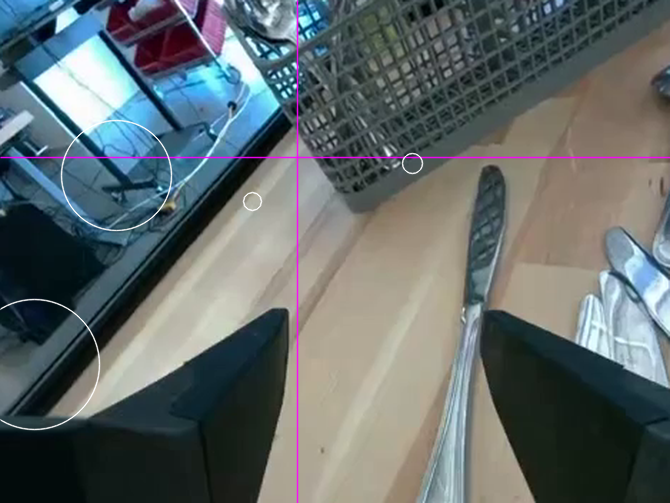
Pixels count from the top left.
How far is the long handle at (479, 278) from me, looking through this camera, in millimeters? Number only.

270

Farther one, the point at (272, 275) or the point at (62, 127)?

point at (62, 127)

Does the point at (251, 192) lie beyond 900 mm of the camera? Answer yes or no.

no

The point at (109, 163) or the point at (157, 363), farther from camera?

point at (109, 163)

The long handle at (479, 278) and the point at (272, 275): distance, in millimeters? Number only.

169

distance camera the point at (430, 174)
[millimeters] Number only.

366

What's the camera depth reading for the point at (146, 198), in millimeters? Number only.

2609

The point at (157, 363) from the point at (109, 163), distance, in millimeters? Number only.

2581

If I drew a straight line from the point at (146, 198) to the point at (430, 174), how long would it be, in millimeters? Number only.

2530

